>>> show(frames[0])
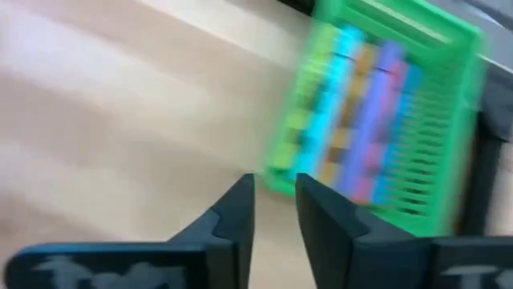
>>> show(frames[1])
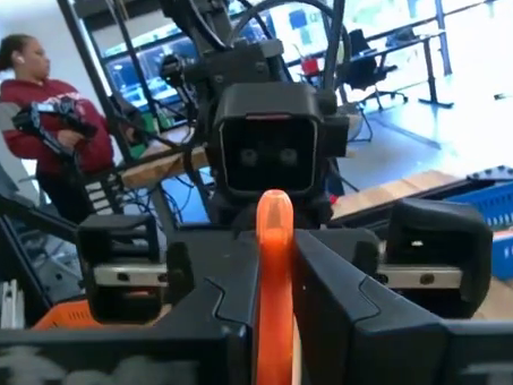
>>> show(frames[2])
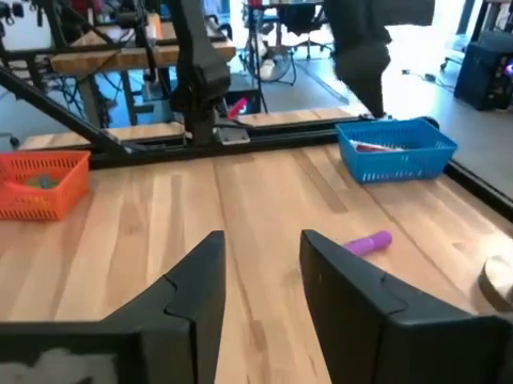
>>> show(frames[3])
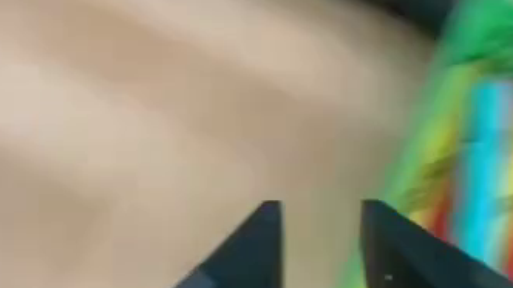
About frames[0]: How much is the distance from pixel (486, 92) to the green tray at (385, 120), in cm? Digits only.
10
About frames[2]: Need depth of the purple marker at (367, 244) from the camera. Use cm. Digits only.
40
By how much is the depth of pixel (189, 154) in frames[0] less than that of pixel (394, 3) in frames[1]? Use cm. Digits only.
381
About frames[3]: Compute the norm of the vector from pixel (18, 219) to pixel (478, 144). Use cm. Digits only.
21
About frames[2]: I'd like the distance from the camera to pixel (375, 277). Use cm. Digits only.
8
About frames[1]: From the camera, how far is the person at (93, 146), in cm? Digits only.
172
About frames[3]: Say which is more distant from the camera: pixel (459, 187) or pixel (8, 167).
pixel (8, 167)
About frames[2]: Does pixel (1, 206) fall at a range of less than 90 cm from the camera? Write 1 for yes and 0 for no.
1
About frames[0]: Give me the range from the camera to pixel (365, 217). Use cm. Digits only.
7
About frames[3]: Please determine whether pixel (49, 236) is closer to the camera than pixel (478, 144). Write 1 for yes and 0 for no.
0
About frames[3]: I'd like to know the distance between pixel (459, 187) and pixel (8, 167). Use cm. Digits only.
21
